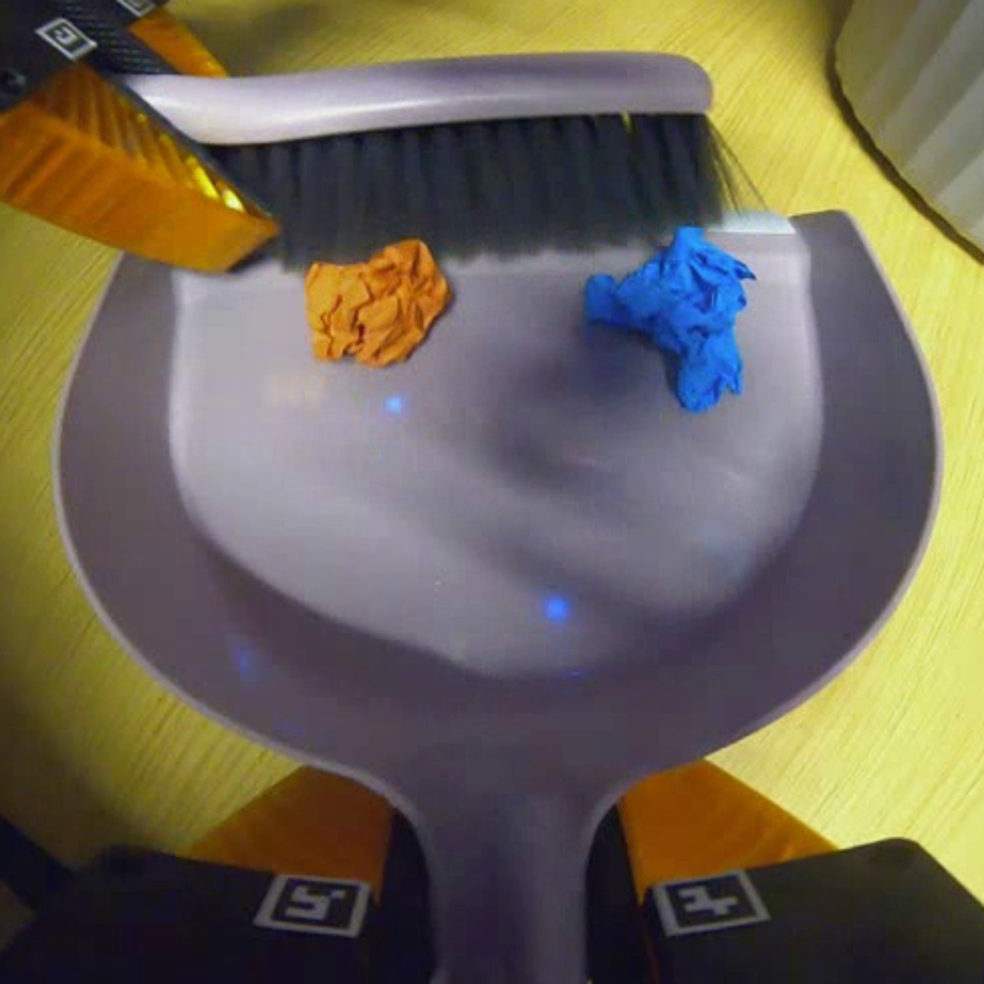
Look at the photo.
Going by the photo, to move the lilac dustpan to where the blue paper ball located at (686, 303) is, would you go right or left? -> Right
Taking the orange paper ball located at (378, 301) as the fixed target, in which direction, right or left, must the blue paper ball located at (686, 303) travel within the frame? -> Left
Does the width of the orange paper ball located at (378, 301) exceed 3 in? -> Nope
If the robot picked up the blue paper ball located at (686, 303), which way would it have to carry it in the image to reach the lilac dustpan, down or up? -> Down
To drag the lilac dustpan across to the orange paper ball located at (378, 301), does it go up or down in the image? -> Up
